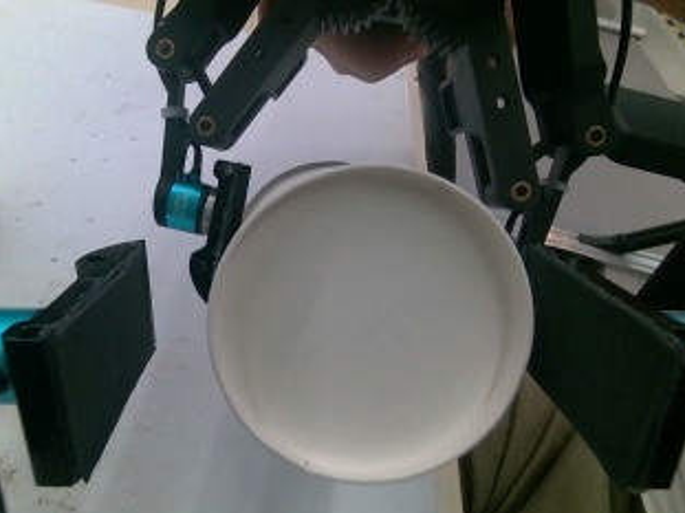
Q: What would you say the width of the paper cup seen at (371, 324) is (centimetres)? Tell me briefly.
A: In reality, the paper cup seen at (371, 324) is 5.3 cm wide.
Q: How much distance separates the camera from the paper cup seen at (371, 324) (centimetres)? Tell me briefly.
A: In camera coordinates, the paper cup seen at (371, 324) has a depth of 7.9 cm.
